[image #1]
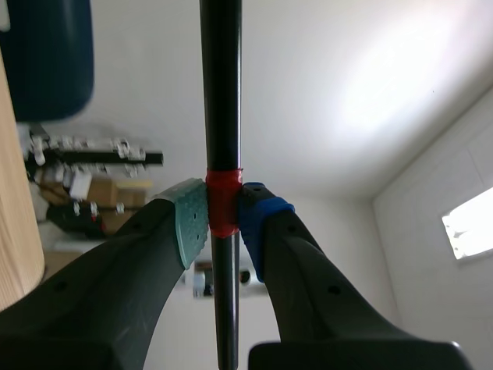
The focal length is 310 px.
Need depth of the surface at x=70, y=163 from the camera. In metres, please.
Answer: 1.9 m.
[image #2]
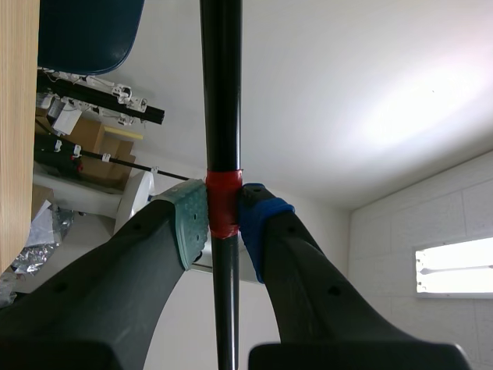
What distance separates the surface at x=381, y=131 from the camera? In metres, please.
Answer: 1.7 m.
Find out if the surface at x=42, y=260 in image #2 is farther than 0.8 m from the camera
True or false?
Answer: True.
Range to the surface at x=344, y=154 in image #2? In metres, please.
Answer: 2.0 m.
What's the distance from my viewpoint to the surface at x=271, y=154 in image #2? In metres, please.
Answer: 2.2 m.
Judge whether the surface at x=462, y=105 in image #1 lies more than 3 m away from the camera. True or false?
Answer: False.
